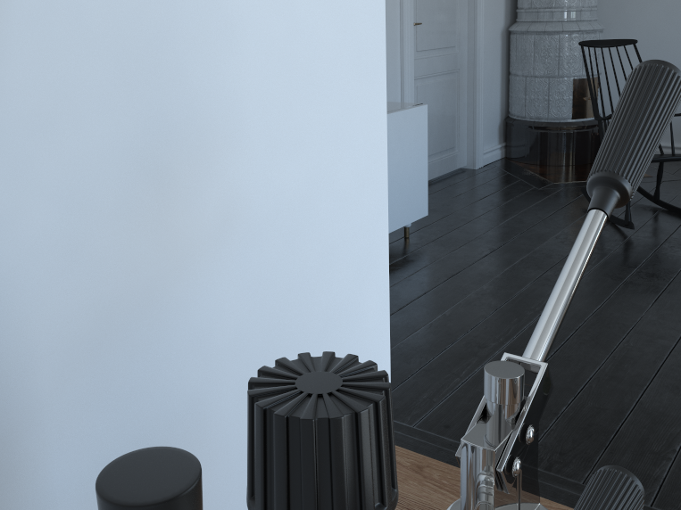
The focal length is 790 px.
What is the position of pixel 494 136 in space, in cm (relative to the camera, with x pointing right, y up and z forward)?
(123, 94, 621)

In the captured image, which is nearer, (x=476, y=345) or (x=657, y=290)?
(x=476, y=345)

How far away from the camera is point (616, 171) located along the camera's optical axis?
1.06ft

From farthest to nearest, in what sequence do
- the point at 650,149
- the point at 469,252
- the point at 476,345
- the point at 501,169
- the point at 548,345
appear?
the point at 501,169 > the point at 469,252 > the point at 476,345 > the point at 650,149 > the point at 548,345

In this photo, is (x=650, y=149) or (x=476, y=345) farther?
(x=476, y=345)

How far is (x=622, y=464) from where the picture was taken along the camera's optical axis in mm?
2269

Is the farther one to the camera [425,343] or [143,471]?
[425,343]

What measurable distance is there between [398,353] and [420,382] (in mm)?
231

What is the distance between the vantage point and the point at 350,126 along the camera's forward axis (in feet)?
2.03

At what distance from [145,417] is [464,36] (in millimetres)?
5527

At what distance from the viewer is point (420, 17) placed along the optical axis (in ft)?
16.7

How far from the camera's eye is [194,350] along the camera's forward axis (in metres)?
0.52

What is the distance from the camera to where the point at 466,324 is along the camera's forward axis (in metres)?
3.20

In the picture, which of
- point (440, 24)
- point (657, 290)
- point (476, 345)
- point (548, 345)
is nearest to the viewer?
point (548, 345)

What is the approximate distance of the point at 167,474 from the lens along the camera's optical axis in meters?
0.21

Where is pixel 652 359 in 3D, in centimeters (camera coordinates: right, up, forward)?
(111, -37, 287)

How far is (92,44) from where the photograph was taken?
0.41 meters

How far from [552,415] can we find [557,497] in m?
0.43

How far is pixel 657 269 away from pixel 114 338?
367 cm

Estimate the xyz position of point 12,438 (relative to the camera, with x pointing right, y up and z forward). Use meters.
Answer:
(-0.17, -0.09, 0.42)

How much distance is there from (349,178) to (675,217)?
4.41 metres

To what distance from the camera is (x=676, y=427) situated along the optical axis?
244cm

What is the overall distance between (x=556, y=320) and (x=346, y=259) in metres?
0.36
